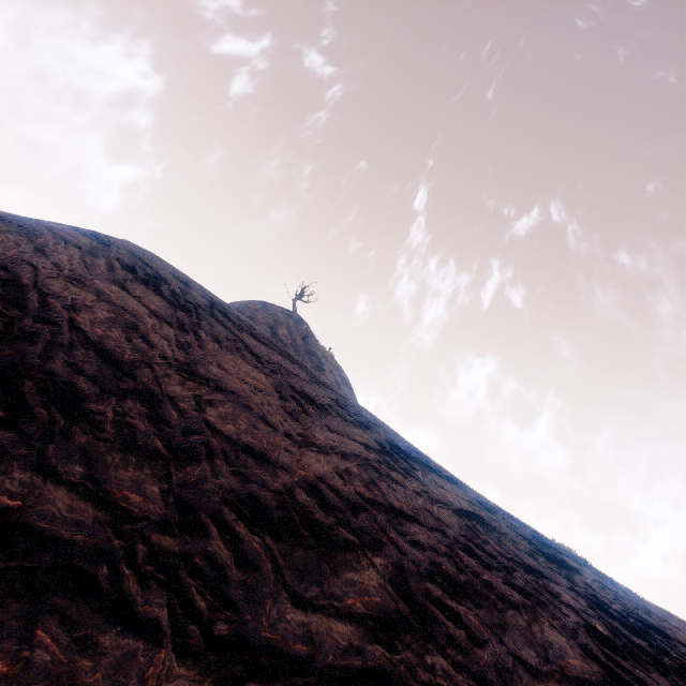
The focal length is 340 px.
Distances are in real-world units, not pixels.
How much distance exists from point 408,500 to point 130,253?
34.6ft

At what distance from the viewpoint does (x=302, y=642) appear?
3277mm

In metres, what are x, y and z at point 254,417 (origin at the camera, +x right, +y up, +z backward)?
(-1.80, -1.52, -6.98)

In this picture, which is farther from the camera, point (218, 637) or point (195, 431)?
point (195, 431)

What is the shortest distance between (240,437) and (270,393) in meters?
2.25

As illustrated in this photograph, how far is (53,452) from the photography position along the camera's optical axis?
12.4 feet

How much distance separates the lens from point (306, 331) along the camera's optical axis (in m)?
27.0

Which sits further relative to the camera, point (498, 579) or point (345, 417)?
point (345, 417)

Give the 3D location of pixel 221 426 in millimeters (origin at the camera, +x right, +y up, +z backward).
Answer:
(-2171, -1482, -6121)

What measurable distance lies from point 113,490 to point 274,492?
7.18 feet

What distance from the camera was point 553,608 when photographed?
223 inches

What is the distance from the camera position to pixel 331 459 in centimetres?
699

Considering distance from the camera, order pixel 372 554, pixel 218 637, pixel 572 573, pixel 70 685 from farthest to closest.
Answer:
1. pixel 572 573
2. pixel 372 554
3. pixel 218 637
4. pixel 70 685

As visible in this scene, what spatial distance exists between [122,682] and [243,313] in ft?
69.8

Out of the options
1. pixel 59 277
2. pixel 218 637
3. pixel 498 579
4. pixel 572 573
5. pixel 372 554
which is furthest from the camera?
pixel 572 573

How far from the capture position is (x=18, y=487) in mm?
3229

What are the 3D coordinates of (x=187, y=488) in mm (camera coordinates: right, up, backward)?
(-2014, -1876, -4430)

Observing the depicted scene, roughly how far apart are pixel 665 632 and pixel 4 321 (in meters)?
13.1

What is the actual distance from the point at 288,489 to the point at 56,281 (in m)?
6.09

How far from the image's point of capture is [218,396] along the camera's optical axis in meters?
6.95

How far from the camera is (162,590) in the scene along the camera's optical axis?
3.09m

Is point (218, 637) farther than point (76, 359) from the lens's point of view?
No

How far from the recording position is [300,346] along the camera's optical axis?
25125 millimetres
